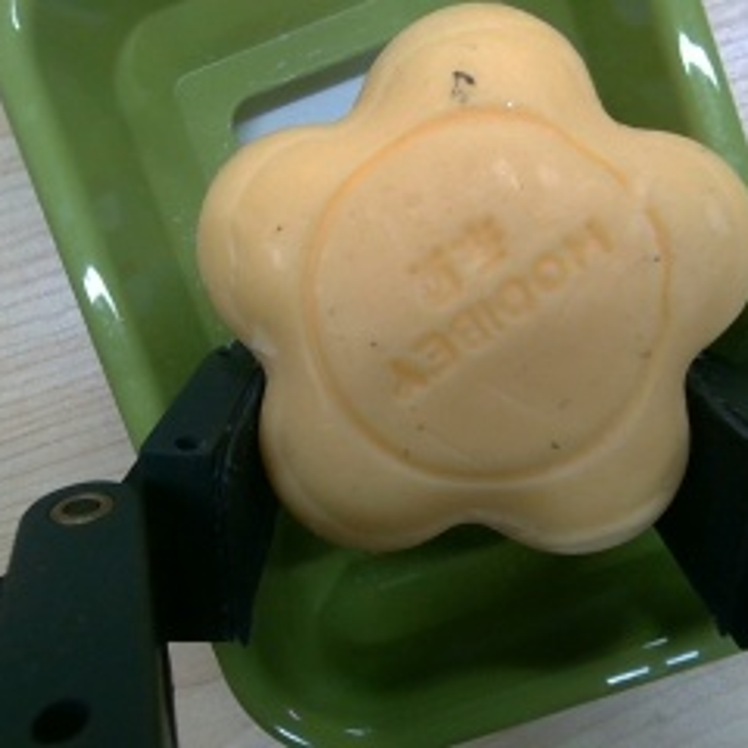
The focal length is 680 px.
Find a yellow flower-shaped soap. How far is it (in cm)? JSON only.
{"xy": [478, 250], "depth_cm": 6.4}
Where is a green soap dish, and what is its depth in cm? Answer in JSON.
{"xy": [425, 646], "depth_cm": 11.1}
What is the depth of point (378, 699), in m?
0.099
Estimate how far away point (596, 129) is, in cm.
6.7
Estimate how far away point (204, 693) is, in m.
0.134
